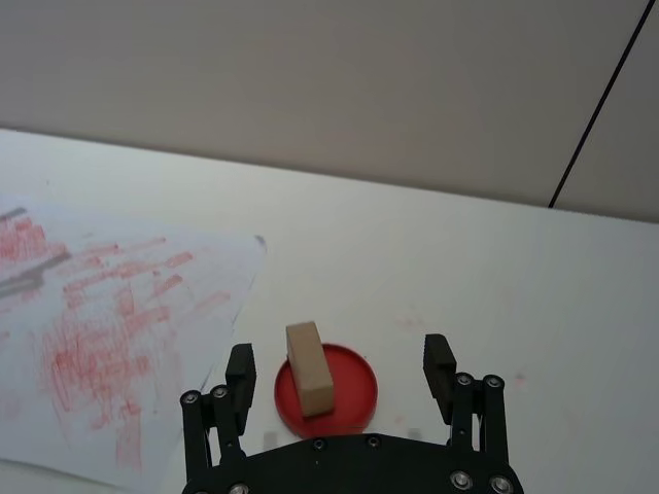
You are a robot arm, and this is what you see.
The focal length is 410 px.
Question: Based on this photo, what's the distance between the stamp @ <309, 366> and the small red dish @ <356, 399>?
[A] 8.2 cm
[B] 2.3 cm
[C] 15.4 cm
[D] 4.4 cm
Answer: [D] 4.4 cm

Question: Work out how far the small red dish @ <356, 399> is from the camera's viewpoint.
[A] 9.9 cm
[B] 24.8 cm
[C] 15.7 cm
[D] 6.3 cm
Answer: [B] 24.8 cm

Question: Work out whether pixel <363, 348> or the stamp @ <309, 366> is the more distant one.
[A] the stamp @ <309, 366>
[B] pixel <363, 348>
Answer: [B] pixel <363, 348>

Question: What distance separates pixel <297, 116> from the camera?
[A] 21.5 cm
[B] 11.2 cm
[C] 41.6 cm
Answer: [C] 41.6 cm

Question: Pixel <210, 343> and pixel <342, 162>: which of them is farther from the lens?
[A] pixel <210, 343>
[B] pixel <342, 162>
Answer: [B] pixel <342, 162>

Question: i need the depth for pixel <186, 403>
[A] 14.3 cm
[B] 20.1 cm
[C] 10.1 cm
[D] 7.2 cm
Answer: [A] 14.3 cm

